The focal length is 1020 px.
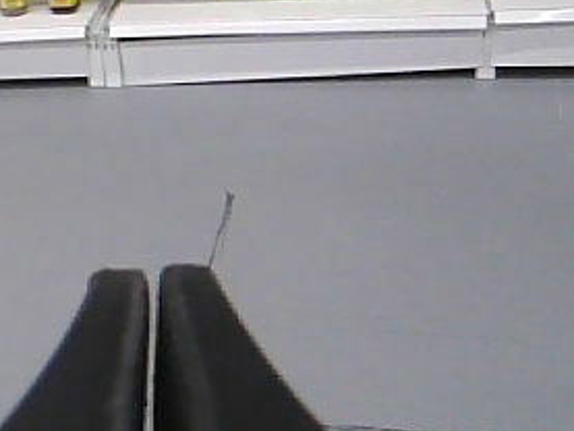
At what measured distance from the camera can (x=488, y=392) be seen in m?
1.509

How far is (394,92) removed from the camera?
7.751ft

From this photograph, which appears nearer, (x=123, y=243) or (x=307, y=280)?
(x=307, y=280)

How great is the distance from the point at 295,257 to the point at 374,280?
15.0cm

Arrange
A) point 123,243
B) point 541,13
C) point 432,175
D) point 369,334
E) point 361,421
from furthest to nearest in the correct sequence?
point 541,13
point 432,175
point 123,243
point 369,334
point 361,421

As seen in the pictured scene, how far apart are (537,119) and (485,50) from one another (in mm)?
241

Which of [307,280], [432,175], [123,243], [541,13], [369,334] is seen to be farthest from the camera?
[541,13]

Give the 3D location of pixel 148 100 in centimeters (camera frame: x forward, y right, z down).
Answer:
(240.0, -32.7, -26.9)

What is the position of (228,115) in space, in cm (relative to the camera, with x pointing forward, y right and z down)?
(230.9, -13.0, -22.4)

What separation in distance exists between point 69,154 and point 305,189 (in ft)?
1.771

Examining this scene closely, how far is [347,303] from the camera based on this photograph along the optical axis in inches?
66.15

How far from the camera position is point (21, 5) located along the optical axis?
256.9 centimetres

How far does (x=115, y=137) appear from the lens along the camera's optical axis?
2243mm

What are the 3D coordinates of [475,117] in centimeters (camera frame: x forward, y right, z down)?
(224.5, 39.5, -21.1)

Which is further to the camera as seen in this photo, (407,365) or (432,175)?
(432,175)

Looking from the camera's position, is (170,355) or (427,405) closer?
(170,355)

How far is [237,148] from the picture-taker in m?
2.178

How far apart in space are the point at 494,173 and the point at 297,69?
1.907ft

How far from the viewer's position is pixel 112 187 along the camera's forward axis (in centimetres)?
206.5

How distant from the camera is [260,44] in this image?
7.875 feet

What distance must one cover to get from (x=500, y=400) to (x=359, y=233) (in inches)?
18.18

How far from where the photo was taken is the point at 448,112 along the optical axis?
7.465 ft

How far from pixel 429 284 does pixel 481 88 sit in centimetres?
76.7
